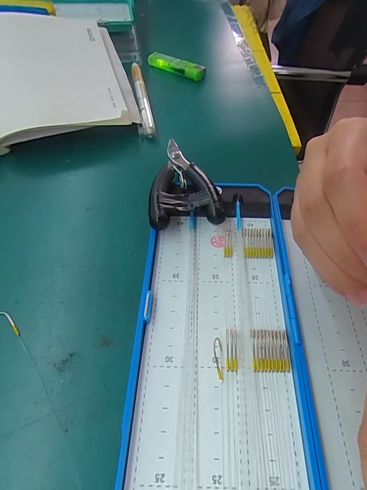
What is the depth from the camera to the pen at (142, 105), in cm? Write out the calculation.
Edge pixels: (132, 63), (150, 138)
Real size across the view ≈ 8.1 cm
Apparent size = √((150 − 132)² + (138 − 63)²) = 77 px
Focal length ≈ 290 px
Depth = focal length × real size / apparent size = 290 × 8.1 / 77 = 30.5 cm
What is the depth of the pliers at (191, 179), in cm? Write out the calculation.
Edge pixels: (168, 140), (168, 224)
Real size across the view ≈ 6.4 cm
Apparent size = 224 − 140 = 84 px
Depth = focal length × real size / apparent size = 290 × 6.4 / 84 = 22.1 cm
